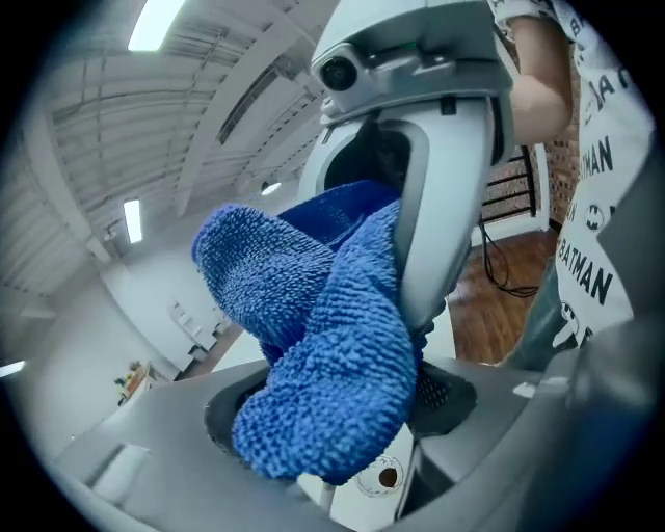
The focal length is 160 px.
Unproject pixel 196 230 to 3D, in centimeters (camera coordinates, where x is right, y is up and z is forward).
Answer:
(-326.5, 88.6, 290.3)

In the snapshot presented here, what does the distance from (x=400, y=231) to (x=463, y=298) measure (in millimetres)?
1371

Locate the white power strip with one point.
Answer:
[358, 486]

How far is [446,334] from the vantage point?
0.768 feet

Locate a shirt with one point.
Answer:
(596, 260)

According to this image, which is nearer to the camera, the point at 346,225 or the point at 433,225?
the point at 433,225

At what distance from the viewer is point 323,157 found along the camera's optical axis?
0.311ft

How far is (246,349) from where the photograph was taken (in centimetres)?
51.8

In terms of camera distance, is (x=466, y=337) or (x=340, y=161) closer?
(x=340, y=161)

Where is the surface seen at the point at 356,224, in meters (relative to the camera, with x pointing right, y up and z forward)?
(0.010, 0.021, 0.075)

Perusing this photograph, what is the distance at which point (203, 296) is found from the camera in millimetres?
2836

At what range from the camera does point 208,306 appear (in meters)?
2.87

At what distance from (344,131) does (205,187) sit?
178.19 inches

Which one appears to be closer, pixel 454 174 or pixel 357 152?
pixel 454 174

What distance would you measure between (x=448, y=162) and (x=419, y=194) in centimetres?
1.9

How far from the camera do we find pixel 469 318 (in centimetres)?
86.5

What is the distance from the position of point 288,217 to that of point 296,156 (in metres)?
5.40

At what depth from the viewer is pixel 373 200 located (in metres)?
0.08

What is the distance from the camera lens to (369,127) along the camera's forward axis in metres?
0.08
